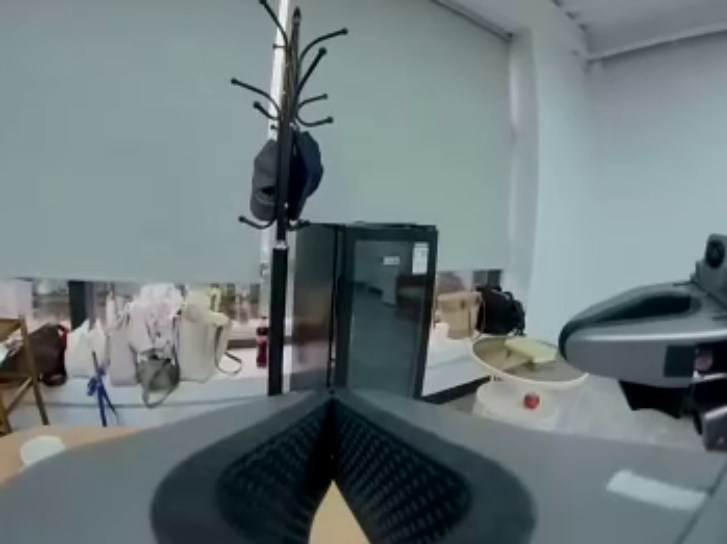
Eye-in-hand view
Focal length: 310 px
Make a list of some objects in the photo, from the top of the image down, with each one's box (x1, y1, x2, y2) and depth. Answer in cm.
1. dark baseball cap: [250, 131, 323, 223], 91.9 cm
2. black bag: [479, 288, 525, 336], 189.7 cm
3. white tote bag: [177, 294, 231, 381], 118.6 cm
4. white tote bag: [104, 298, 137, 386], 105.0 cm
5. white tote bag: [65, 319, 108, 379], 101.4 cm

